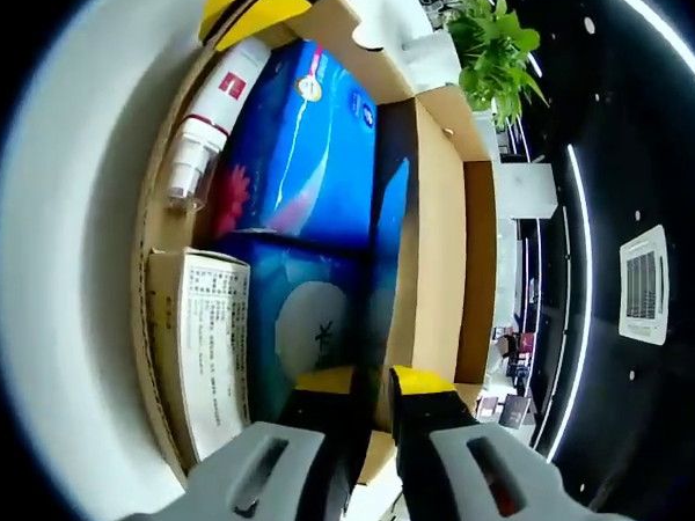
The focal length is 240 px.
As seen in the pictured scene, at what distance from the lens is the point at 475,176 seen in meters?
0.278

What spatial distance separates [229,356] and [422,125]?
211 mm

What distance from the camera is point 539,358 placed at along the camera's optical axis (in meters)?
3.602

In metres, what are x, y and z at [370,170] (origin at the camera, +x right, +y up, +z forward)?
(0.016, 0.067, 0.173)

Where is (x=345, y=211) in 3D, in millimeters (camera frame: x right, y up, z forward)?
(-1, 30, 150)

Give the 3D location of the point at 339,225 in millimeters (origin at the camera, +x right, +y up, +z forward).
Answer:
(-5, 21, 145)

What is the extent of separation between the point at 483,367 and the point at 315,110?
1.046 ft

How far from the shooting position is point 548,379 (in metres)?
3.040

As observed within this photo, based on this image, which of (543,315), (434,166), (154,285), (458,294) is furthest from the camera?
(543,315)

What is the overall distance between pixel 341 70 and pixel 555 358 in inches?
202.77

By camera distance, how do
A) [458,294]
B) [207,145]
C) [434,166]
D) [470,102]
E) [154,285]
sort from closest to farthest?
[154,285] < [207,145] < [434,166] < [458,294] < [470,102]

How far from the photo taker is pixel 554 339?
10.519 ft

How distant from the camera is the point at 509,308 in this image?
828mm

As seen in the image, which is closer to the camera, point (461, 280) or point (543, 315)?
point (461, 280)

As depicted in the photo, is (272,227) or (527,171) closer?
(272,227)

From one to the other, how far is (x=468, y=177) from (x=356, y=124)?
20.1 cm

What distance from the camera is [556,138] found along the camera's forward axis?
114.11 inches

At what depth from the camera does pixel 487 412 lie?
2260 mm

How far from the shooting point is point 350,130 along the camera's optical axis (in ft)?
0.488

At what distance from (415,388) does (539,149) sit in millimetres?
5806

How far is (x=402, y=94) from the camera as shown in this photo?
171 millimetres

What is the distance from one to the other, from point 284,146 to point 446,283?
181 millimetres

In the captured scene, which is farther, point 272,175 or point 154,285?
point 272,175
